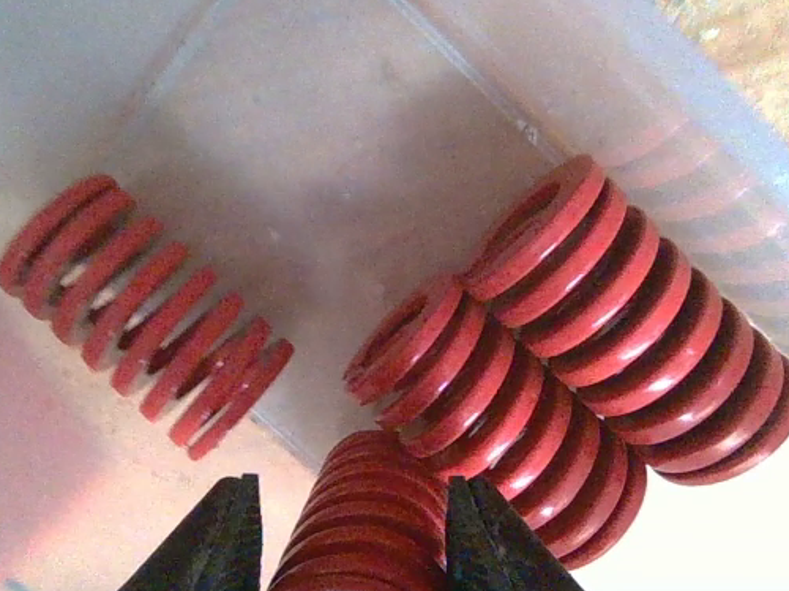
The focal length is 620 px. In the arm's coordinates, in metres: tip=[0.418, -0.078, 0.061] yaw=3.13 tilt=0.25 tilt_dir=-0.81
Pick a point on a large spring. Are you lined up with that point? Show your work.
Large spring: at (363, 549)
Where the gripper would land: (354, 504)
Gap right in the image: about 0.003 m
Gap up in the image: about 0.001 m
Image right, in the arm's axes = (cos(yaw), sin(yaw)) = (cos(3.13), sin(3.13)) = (-1.000, 0.012)
Image up, in the arm's axes = (-sin(yaw), cos(yaw)) = (-0.012, -1.000)
Move = gap right * image right + gap up * image up = 0.003 * (-1.000, 0.012) + 0.001 * (-0.012, -1.000) = (-0.003, -0.001) m
Goal = tip + move = (0.418, -0.078) + (-0.003, -0.001) = (0.415, -0.079) m
Distance to move = sqrt((-0.003)^2 + (-0.001)^2) = 0.003 m
Lined up (within 0.02 m)? 0.003 < 0.02, so yes
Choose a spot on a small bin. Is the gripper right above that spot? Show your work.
Small bin: at (308, 76)
Where the gripper would land: (354, 504)
Gap right in the image: about -0.017 m
Gap up in the image: about 0.066 m
Image right, in the arm's axes = (cos(yaw), sin(yaw)) = (cos(3.13), sin(3.13)) = (-1.000, 0.012)
Image up, in the arm's axes = (-sin(yaw), cos(yaw)) = (-0.012, -1.000)
Move = gap right * image right + gap up * image up = -0.017 * (-1.000, 0.012) + 0.066 * (-0.012, -1.000) = (0.016, -0.066) m
Goal = tip + move = (0.418, -0.078) + (0.016, -0.066) = (0.434, -0.144) m
Distance to move = sqrt(0.016^2 + (-0.066)^2) = 0.068 m
Lined up (within 0.02 m)? 0.068 >= 0.02, so no
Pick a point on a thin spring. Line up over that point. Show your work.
Thin spring: at (142, 315)
Where the gripper would land: (354, 504)
Gap right in the image: about -0.042 m
Gap up in the image: about 0.024 m
Image right, in the arm's axes = (cos(yaw), sin(yaw)) = (cos(3.13), sin(3.13)) = (-1.000, 0.012)
Image up, in the arm's axes = (-sin(yaw), cos(yaw)) = (-0.012, -1.000)
Move = gap right * image right + gap up * image up = -0.042 * (-1.000, 0.012) + 0.024 * (-0.012, -1.000) = (0.042, -0.025) m
Goal = tip + move = (0.418, -0.078) + (0.042, -0.025) = (0.460, -0.103) m
Distance to move = sqrt(0.042^2 + (-0.025)^2) = 0.049 m
Lined up before the move (within 0.02 m)? 0.049 >= 0.02, so no
